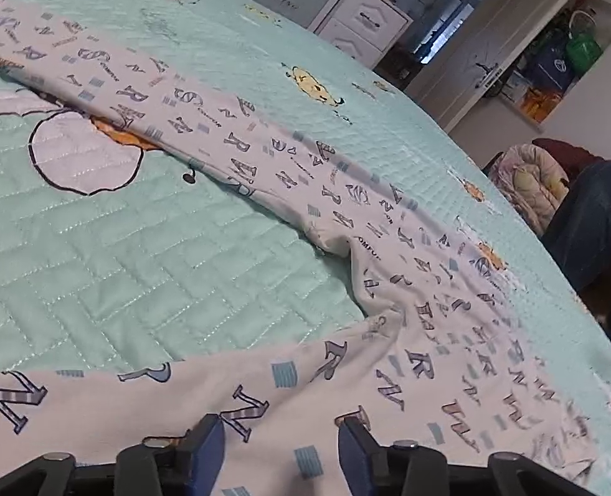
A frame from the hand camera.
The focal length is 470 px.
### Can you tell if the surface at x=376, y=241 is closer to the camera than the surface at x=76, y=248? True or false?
False

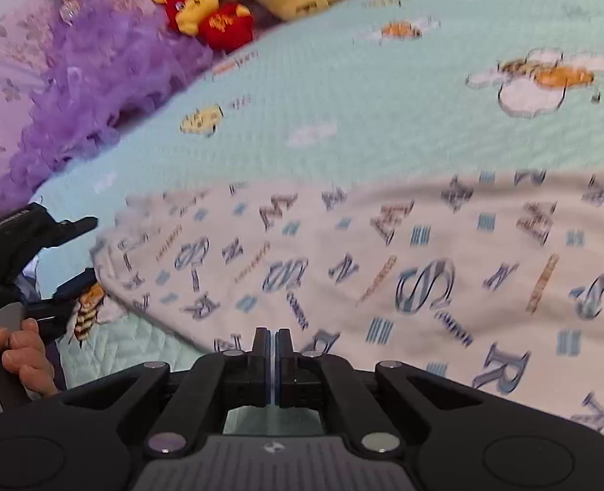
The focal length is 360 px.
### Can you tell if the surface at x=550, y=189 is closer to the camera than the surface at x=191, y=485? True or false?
False

